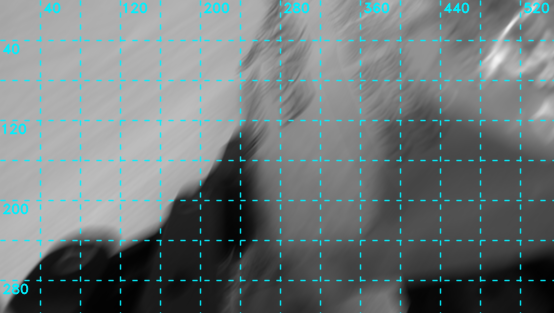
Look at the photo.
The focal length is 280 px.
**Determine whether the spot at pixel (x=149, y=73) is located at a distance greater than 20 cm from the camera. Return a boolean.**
false

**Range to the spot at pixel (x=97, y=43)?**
about 15.5 cm

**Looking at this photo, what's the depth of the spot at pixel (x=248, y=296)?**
about 8.8 cm

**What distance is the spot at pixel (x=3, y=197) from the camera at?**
about 11.1 cm

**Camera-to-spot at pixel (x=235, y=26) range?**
about 16.6 cm

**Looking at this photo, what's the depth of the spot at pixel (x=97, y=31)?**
about 16.0 cm

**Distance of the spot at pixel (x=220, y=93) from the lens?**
about 14.1 cm

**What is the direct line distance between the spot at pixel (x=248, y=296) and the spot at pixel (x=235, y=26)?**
about 14.4 cm

